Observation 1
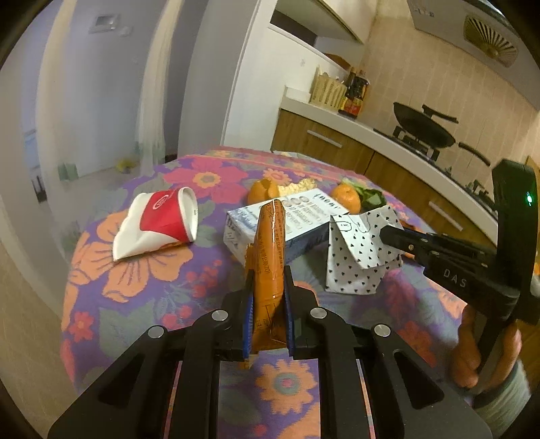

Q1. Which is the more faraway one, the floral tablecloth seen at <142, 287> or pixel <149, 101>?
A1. pixel <149, 101>

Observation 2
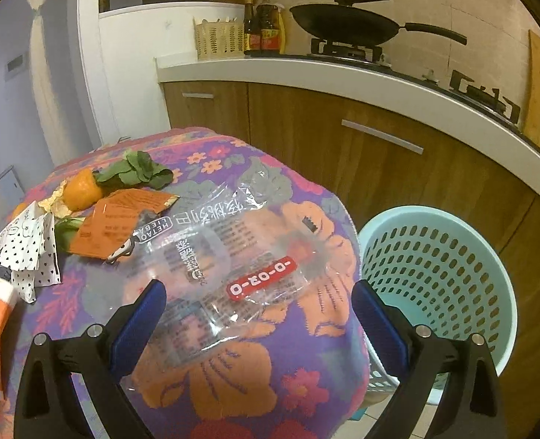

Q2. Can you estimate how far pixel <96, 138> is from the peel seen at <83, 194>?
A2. around 526 mm

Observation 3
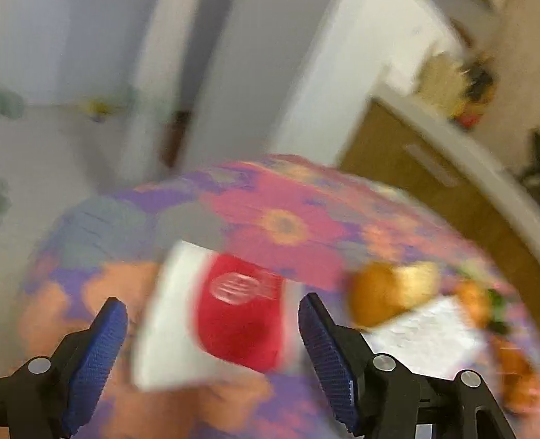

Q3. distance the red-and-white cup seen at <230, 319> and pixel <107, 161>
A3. around 1403 mm

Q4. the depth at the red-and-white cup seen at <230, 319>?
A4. around 150 mm

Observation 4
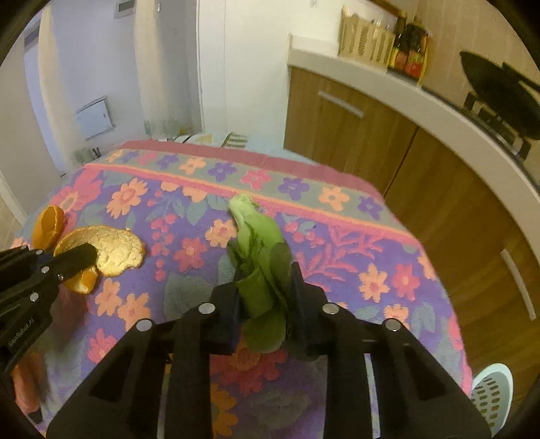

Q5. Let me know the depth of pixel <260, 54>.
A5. around 405 mm

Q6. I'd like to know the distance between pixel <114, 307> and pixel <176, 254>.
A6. around 66 mm

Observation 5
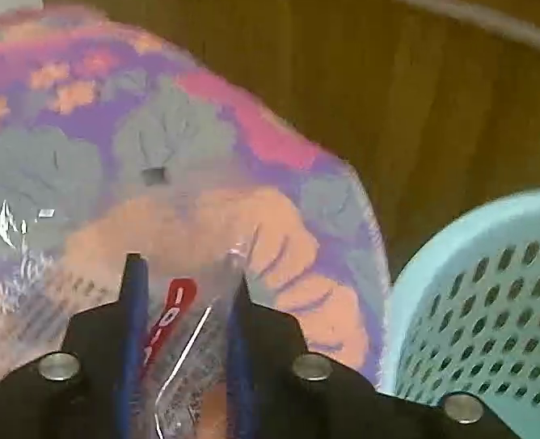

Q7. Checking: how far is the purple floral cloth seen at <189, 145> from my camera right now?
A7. around 202 mm

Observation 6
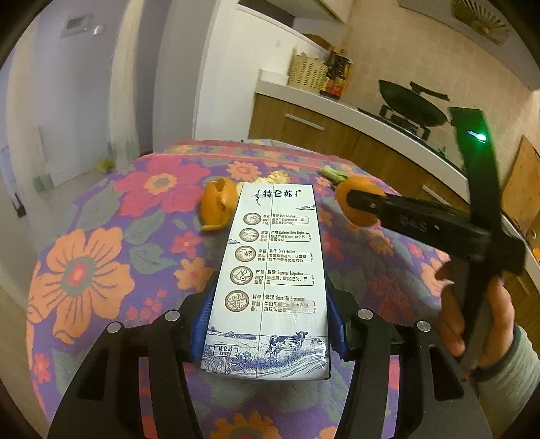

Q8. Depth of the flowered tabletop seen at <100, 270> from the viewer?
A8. around 129 mm

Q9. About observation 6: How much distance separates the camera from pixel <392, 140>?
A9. around 451 mm

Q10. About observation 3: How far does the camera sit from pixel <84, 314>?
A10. around 147 mm

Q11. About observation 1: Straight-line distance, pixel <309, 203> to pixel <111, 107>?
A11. around 1900 mm

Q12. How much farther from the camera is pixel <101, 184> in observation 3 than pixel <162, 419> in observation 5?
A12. 1071 mm

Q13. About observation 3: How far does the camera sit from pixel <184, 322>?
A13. around 148 mm

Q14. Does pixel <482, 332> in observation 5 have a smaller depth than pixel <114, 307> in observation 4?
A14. no

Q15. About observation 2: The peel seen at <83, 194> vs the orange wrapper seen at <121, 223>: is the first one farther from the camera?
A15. yes

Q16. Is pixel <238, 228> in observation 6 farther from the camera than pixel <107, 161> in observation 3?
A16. no

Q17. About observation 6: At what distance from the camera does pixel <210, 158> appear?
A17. around 295 mm

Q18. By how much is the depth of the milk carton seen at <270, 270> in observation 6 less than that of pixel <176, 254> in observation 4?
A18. 39 mm

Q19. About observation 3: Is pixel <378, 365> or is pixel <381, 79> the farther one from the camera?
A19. pixel <381, 79>

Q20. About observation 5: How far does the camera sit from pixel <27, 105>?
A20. around 230 mm

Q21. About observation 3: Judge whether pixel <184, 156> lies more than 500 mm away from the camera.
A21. yes

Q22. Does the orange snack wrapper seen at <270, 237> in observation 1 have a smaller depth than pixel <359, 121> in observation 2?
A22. yes

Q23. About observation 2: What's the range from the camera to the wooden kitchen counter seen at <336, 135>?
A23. around 378 mm

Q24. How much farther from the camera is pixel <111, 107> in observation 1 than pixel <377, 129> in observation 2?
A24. 826 mm

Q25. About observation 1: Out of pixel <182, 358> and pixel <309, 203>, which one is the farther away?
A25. pixel <309, 203>

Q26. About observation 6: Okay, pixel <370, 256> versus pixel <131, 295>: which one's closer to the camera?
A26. pixel <131, 295>

